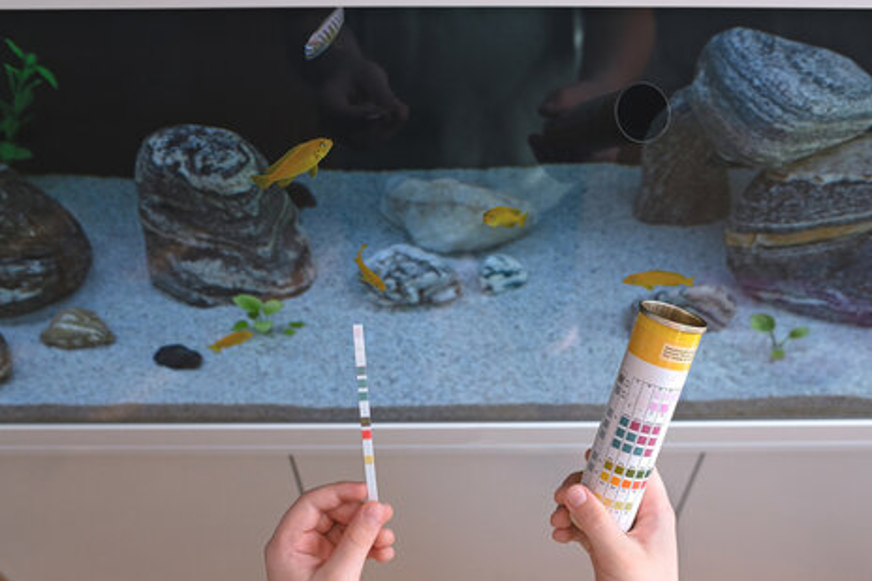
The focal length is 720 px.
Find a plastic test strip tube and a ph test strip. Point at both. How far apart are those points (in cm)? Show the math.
Plastic test strip tube: at (641, 407), depth ≈ 30.8 cm
Ph test strip: at (365, 414), depth ≈ 32.5 cm
Offset in the image plane ≈ 12.1 cm
Depth offset = 32.5 - 30.8 = 1.7 cm
Distance = √(offset in the image plane² + depth offset²) = √(12.1² + 1.7²) = 12.2 cm
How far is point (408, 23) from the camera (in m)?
0.392
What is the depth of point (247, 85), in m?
0.410
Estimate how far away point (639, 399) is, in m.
0.307
